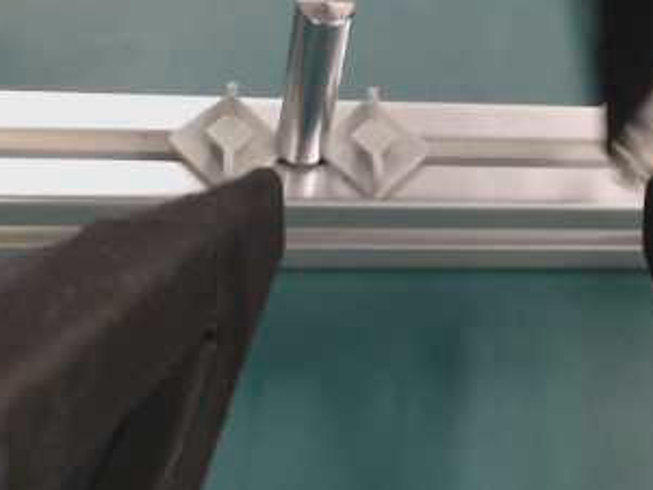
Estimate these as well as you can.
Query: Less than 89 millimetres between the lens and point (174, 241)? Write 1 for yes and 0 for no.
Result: 0
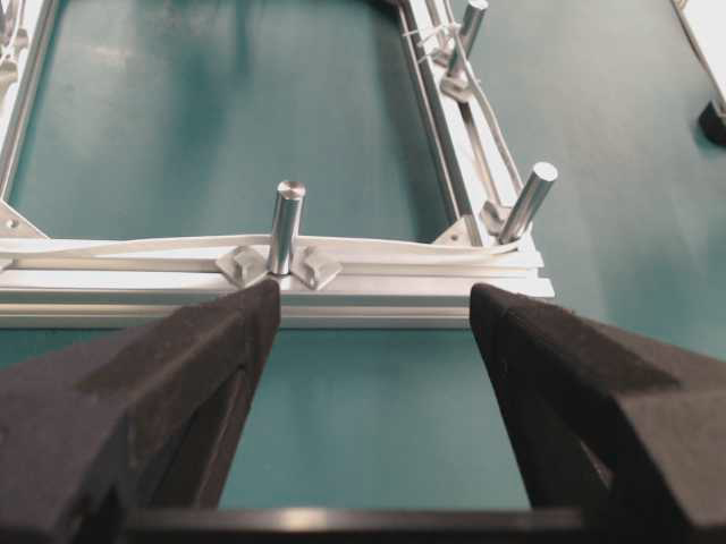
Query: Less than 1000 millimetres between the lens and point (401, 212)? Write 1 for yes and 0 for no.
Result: 1
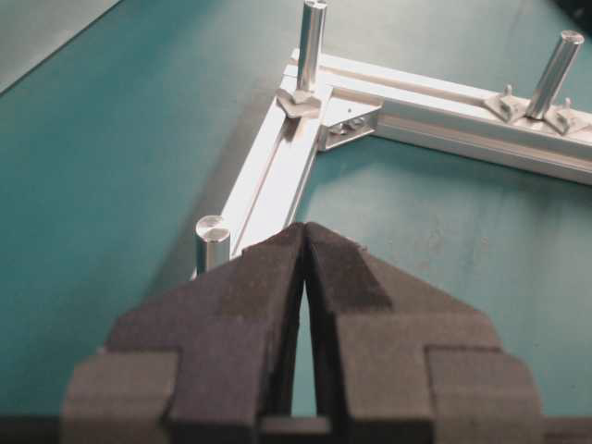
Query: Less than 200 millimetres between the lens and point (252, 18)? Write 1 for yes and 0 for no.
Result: 0
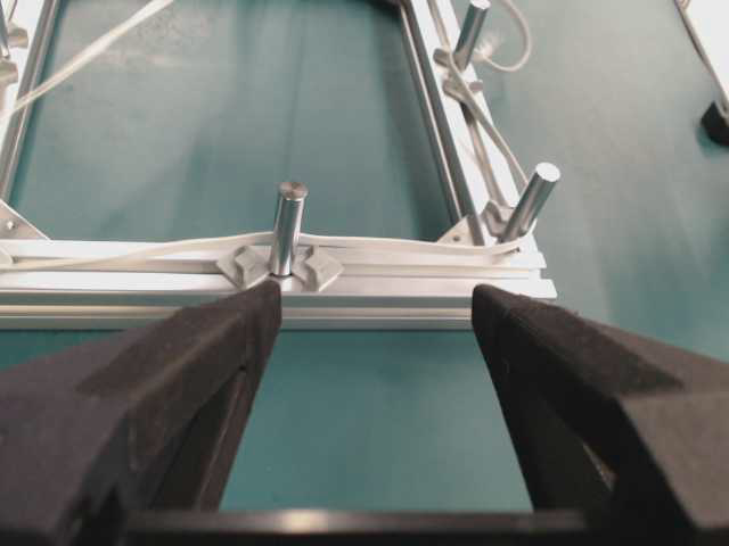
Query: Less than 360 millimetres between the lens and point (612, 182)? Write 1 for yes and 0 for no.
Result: 0
